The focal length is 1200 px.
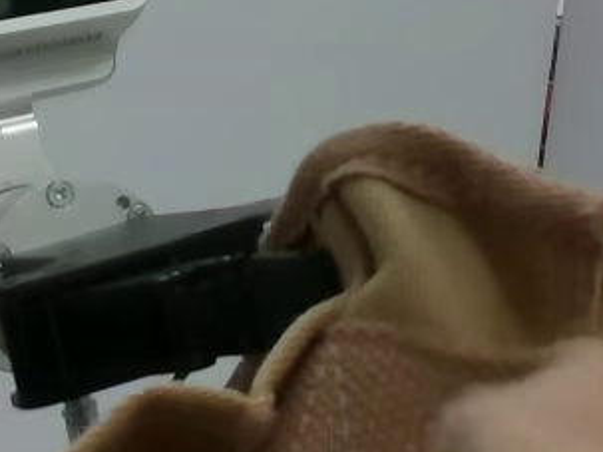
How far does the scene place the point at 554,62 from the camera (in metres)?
0.878

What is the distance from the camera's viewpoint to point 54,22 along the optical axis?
13.87 inches

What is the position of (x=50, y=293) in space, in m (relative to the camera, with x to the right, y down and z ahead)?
(-0.049, 0.013, 0.238)

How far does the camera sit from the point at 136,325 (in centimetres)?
23.8

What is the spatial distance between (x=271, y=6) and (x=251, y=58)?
0.125 ft

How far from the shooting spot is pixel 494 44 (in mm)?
866

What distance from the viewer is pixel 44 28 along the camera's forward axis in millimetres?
352

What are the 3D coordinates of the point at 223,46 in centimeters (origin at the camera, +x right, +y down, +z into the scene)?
(-5.3, -12.2, 81.5)

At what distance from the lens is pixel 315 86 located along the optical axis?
32.97 inches

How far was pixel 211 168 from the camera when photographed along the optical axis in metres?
0.829

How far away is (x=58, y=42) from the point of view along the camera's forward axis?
1.193 ft

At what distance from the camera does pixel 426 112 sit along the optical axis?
0.862 metres

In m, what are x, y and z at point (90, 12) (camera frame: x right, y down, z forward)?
(-0.063, -0.064, 0.357)
